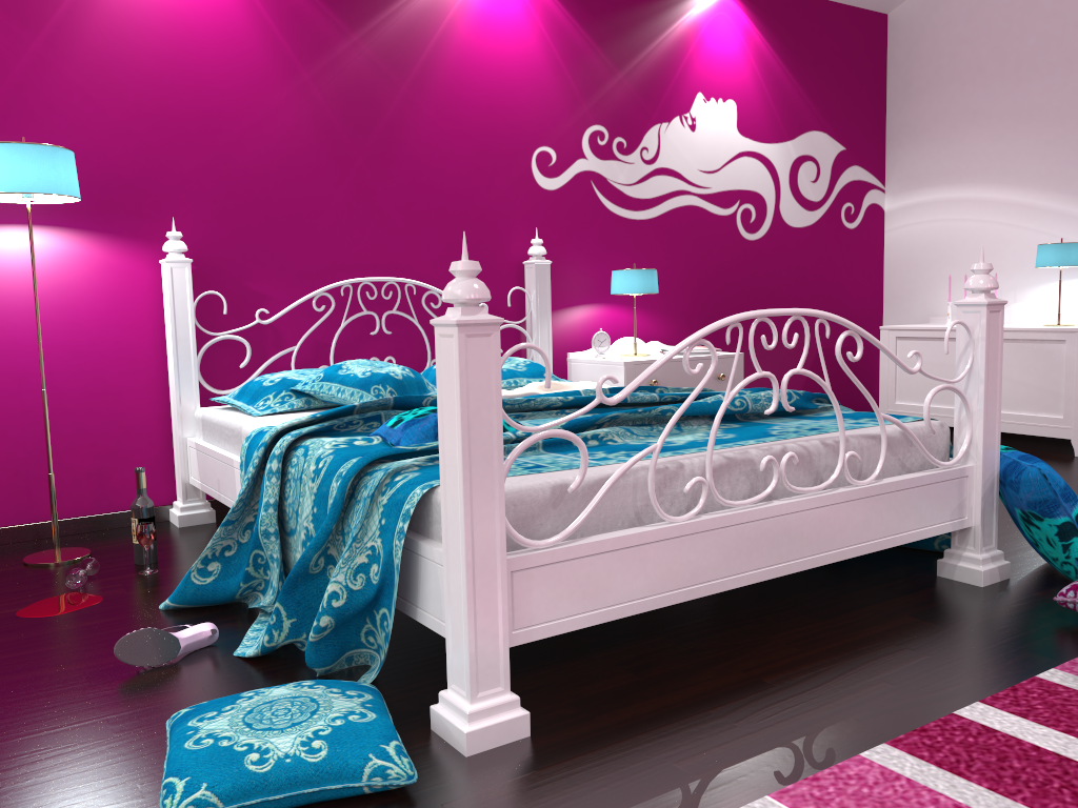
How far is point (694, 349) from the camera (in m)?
4.561
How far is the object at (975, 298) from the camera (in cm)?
510.7
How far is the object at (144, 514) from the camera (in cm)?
298.6
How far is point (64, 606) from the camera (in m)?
2.575
